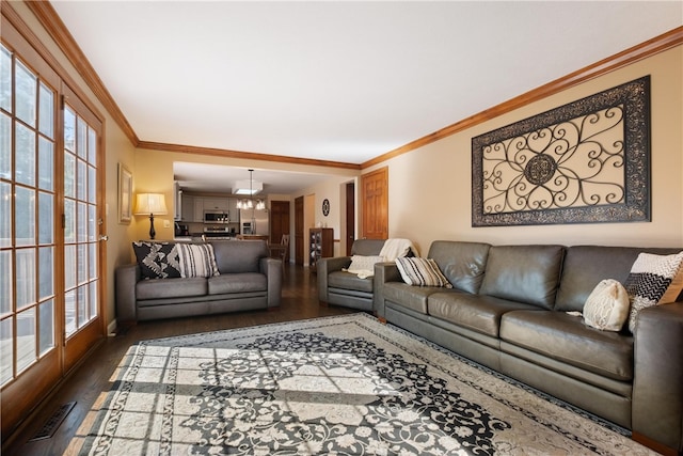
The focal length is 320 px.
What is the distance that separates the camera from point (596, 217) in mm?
2650

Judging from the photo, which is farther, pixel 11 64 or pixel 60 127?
pixel 60 127

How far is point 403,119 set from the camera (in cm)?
386

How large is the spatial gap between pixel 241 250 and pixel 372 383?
10.0ft

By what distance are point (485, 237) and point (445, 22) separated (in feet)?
7.79

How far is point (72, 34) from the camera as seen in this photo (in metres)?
2.16

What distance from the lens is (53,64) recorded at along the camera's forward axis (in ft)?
6.91

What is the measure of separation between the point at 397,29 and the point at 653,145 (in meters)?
2.00

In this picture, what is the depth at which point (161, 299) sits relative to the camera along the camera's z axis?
3693 mm

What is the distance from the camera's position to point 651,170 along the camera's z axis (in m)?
2.33

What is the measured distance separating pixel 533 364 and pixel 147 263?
4.02 metres

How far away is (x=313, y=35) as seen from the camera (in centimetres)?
219

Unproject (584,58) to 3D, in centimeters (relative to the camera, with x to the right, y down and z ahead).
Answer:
(188, -131, 251)

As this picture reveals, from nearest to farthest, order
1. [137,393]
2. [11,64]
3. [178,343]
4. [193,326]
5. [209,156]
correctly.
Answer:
[11,64]
[137,393]
[178,343]
[193,326]
[209,156]

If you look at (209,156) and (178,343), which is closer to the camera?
(178,343)

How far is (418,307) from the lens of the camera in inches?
119

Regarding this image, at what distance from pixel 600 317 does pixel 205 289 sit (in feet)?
12.2

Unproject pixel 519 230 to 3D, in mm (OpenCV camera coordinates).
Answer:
(1811, 22, 3309)

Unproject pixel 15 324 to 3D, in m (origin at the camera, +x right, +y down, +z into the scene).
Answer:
(-1.70, 0.50, 1.69)

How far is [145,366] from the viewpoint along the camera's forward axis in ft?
7.99

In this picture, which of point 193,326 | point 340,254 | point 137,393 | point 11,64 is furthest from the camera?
point 340,254

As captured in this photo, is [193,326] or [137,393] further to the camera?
[193,326]

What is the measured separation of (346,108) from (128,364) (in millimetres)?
3050
